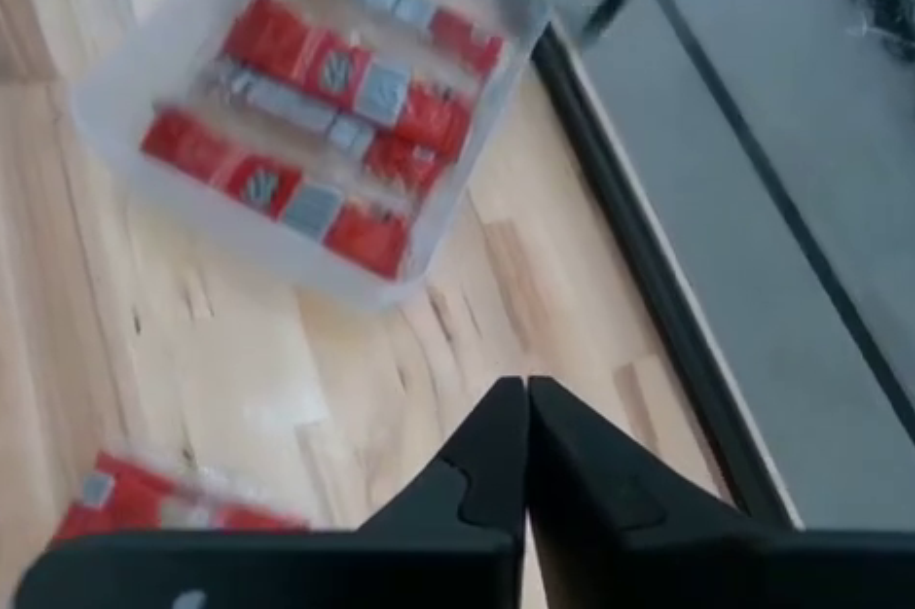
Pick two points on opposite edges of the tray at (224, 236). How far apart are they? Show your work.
Actual span ≈ 22.6 cm
Opposite edges: (163, 2), (479, 154)
Apparent span = √((479 − 163)² + (154 − 2)²) = 351 px
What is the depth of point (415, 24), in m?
0.439
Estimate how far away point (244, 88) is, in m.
0.383
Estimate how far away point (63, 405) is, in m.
0.301
